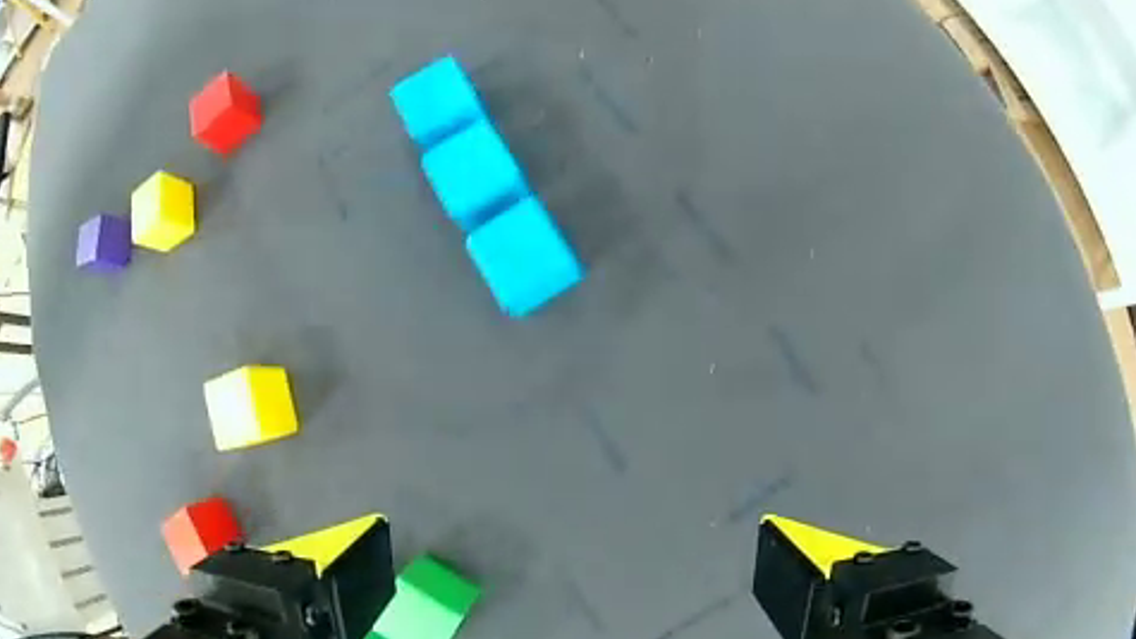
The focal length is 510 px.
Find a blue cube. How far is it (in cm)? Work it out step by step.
Pixel: (524, 262)
Edge pixels: (499, 216), (549, 300)
Apparent size = √((549 − 499)² + (300 − 216)²) = 98 px
True size ≈ 3.6 cm
Distance from the camera = focal length × true size ÷ apparent size = 510 × 3.6 ÷ 98 = 18.7 cm
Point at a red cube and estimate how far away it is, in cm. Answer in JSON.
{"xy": [228, 111], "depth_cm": 19.2}
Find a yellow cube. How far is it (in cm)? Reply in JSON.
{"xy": [249, 400], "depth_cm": 17.5}
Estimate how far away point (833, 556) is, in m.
0.078
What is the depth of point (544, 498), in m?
0.199
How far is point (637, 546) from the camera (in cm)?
19.6
